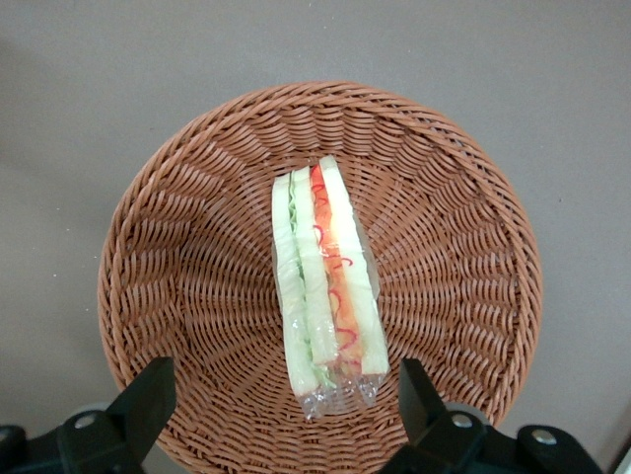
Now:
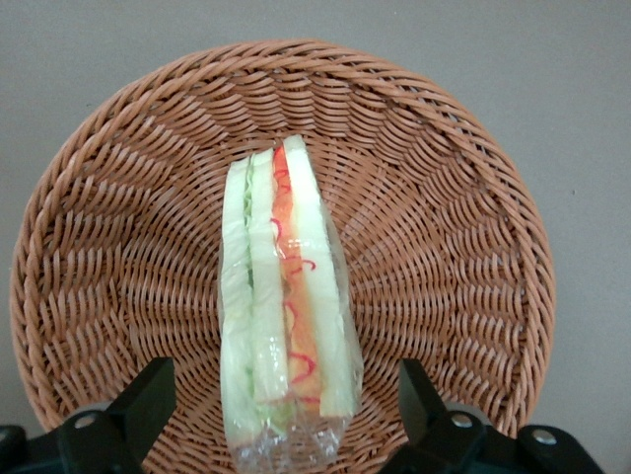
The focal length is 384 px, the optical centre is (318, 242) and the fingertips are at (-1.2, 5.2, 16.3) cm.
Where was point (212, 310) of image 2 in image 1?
[256, 301]
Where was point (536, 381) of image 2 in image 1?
[527, 357]
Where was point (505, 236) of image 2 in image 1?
[501, 238]
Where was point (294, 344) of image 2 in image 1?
[340, 322]
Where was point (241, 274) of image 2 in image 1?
[293, 269]
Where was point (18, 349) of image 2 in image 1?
[103, 330]
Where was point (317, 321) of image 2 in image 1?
[358, 304]
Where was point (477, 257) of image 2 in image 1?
[478, 255]
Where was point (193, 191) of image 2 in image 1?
[241, 201]
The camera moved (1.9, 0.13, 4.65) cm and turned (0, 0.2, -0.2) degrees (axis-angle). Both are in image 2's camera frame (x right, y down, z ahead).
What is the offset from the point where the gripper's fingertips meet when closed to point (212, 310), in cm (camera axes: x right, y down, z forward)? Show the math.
Match in image 1: (256, 301)
Lens distortion: small
Without the rotation = (256, 301) rotated by (0, -0.2, 0.2) degrees = (254, 301)
Shift in x = 254 - 212 = 42 px
Pixels from centre = 254 - 318 = -64 px
Depth = (focal length * move right - pixels from centre * move ahead) / shift = (384 * 1.9 - (-64) * 4.65) / 42 = (729.6 - (-297.6)) / 42 = 1027.2 / 42 = 24.5 cm
Right of the camera = (x - centre x) * depth / focal length = (212 - 318) * 24.5 / 384 = -6.8 cm
Down from the camera = (y - centre y) * depth / focal length = (310 - 242) * 24.5 / 384 = 4.3 cm
Offset = (right, down, depth) - fingertips = (-6.8, 4.3, 24.5) - (-1.2, 5.2, 16.3) = (-5.6, -0.9, 8.2) cm
If I closed now, would that point be between the fingertips? no
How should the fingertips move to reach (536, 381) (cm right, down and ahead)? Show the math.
Match in image 1: (527, 357)
Lens distortion: small
Without the rotation = (527, 357) rotated by (0, -0.2, 0.2) degrees = (525, 358)
Shift in y = 358 - 381 = -23 px
Pixels from centre = 358 - 242 = 116 px
Depth = (focal length * move down - pixels from centre * move ahead) / shift = (384 * 0.13 - 116 * 4.65) / (-23) = (49.92 - 539.4) / (-23) = -489.48 / (-23) = 21.3 cm
Right of the camera ~ 12.3 cm
Down from the camera ~ 7.8 cm
Offset = (right, down, depth) - fingertips = (12.3, 7.8, 21.3) - (-1.2, 5.2, 16.3) = (13.5, 2.6, 5.0) cm
If I closed now, would that point be between the fingertips? no
